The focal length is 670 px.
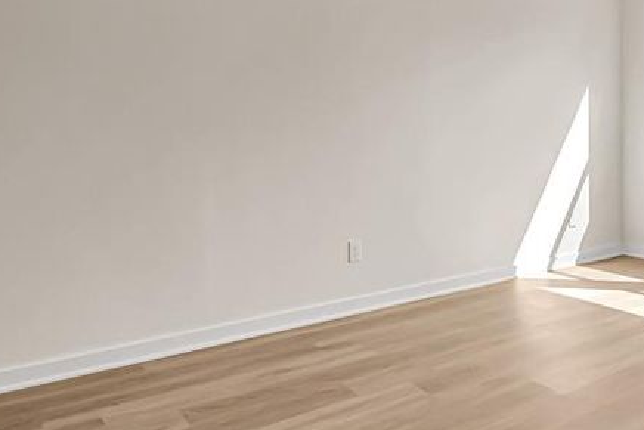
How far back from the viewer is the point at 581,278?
14.7ft

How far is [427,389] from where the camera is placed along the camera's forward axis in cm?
283

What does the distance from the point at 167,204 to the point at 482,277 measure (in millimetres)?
2136

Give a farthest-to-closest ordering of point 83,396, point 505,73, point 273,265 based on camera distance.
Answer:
point 505,73 → point 273,265 → point 83,396

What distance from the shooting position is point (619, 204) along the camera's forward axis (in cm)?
511

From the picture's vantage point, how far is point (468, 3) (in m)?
4.13

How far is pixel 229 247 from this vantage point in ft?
11.5

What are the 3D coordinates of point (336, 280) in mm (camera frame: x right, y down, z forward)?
(97, 354, 3845)

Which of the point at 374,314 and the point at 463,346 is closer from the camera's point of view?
the point at 463,346

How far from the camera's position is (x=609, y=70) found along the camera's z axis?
16.1 feet

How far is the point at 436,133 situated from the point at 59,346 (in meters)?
2.29

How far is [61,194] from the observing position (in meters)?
3.11

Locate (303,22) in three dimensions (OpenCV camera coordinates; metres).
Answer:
(-0.09, -1.03, 3.55)

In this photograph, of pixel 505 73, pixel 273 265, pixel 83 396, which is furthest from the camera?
pixel 505 73

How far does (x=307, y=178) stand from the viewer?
12.1 ft

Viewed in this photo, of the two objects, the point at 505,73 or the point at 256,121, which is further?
the point at 505,73

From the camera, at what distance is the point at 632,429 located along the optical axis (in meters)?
2.36

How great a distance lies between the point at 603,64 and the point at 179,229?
11.3 ft

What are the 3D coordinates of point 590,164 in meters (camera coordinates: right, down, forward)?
(2.06, -0.38, 4.87)

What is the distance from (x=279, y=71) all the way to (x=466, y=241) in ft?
5.54

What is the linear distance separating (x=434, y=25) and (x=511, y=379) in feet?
7.22

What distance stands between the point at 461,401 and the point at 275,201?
4.76ft
